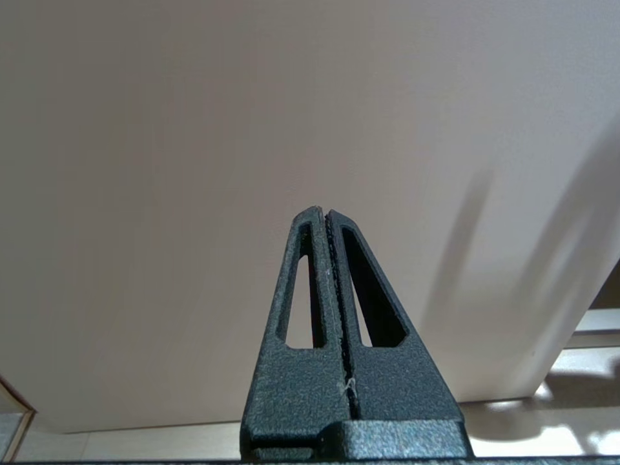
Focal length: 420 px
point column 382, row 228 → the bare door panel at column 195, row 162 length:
23cm
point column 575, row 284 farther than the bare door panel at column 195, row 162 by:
18cm
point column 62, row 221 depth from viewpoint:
47cm
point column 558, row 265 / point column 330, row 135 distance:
38cm
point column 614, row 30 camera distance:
39cm
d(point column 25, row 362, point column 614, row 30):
86cm
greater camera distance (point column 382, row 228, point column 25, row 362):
point column 25, row 362
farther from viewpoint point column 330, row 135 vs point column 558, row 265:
point column 558, row 265
